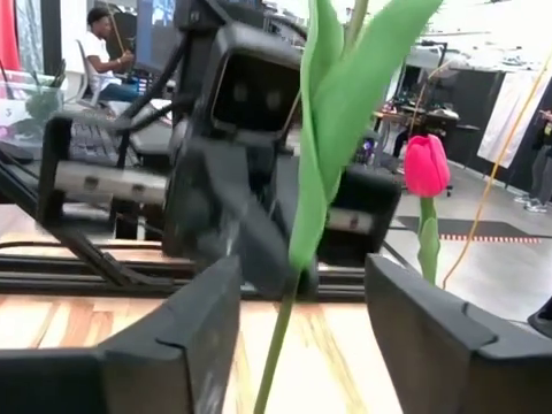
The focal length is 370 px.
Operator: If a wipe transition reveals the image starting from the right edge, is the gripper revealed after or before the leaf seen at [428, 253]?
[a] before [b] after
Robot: b
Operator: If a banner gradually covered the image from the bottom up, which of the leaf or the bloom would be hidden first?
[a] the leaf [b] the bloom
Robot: a
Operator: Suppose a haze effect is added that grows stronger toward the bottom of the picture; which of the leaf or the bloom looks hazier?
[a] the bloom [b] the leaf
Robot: b
